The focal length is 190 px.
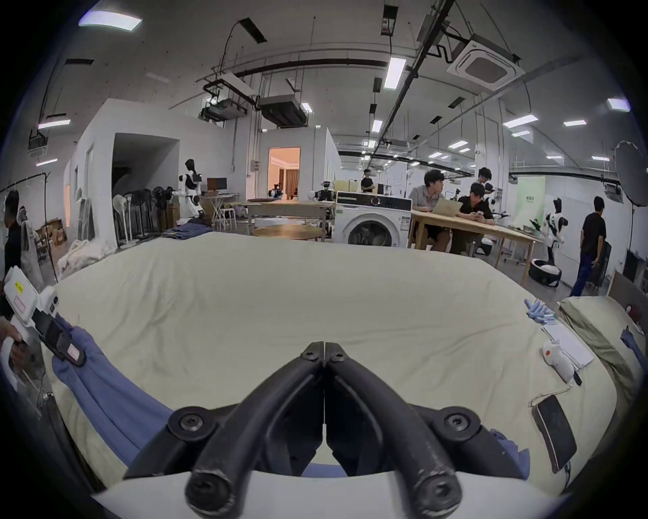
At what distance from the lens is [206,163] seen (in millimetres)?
4379

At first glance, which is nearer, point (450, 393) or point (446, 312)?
point (450, 393)

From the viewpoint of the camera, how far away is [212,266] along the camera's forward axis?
1.944ft

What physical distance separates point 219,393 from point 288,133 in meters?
6.923

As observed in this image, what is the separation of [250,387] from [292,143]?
6.756 m

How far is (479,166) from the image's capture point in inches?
174.34

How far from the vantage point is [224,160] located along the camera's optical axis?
5079 millimetres

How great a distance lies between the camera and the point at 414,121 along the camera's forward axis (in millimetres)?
6406

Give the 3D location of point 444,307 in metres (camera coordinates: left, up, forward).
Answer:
(-0.317, -0.125, 0.430)

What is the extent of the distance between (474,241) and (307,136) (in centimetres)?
569.8

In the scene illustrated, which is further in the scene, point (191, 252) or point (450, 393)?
point (191, 252)

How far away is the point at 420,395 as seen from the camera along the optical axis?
0.687ft

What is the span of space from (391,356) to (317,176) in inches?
249.62

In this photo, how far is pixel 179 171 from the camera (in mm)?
3582

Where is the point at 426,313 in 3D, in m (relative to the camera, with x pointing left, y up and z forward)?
(-0.247, -0.129, 0.410)

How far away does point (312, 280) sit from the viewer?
55.1cm

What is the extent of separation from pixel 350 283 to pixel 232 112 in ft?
20.887

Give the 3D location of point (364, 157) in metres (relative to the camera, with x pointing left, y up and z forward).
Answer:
(-1.686, 4.250, 7.191)

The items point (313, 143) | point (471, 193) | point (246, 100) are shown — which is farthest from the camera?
point (313, 143)

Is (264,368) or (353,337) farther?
(353,337)

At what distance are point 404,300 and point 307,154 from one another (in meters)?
6.349

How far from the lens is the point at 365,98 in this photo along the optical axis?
5696mm

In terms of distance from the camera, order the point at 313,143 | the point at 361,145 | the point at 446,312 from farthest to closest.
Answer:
the point at 361,145 → the point at 313,143 → the point at 446,312
